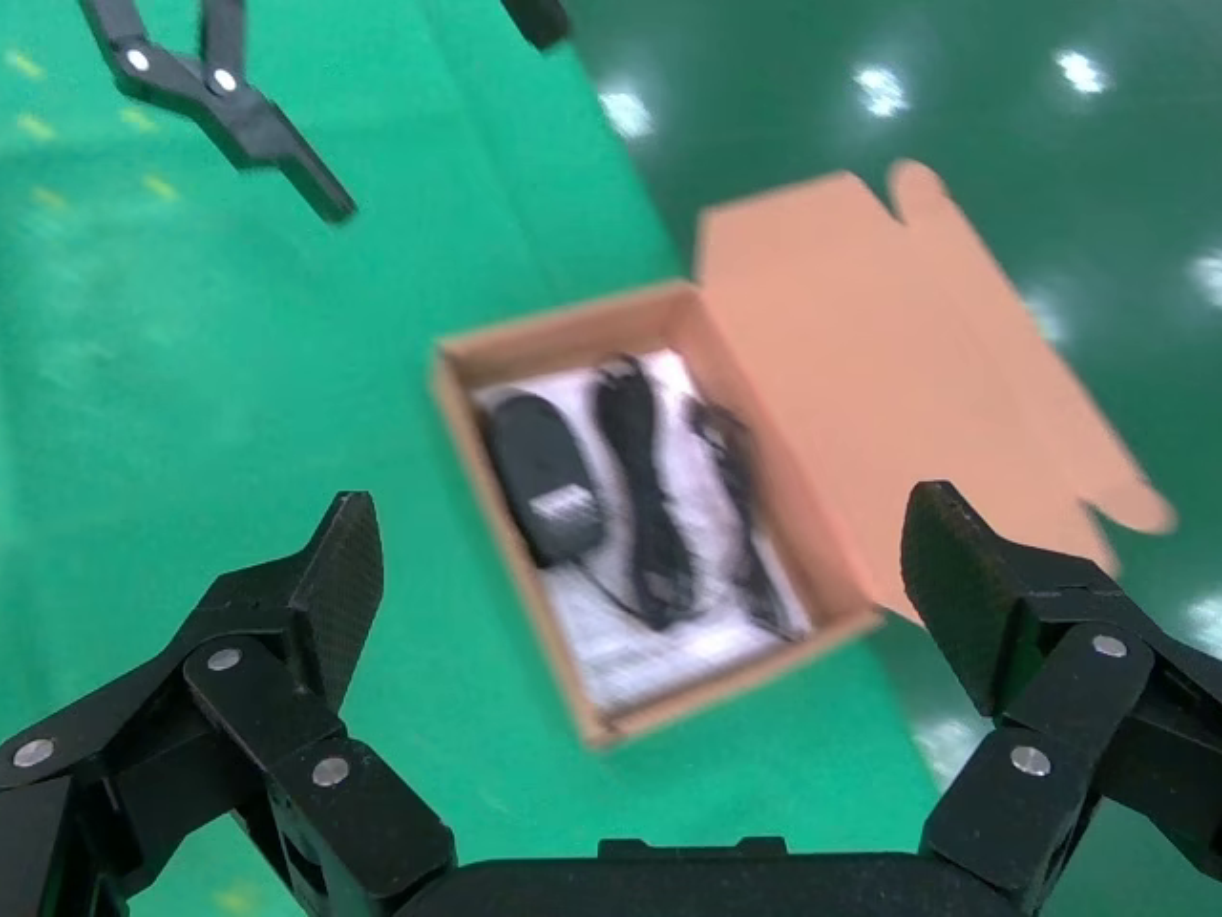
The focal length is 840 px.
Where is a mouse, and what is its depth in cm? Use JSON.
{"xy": [533, 447], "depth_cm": 50.9}
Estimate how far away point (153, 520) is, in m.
0.448
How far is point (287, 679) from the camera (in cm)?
9.5
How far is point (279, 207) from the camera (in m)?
0.563
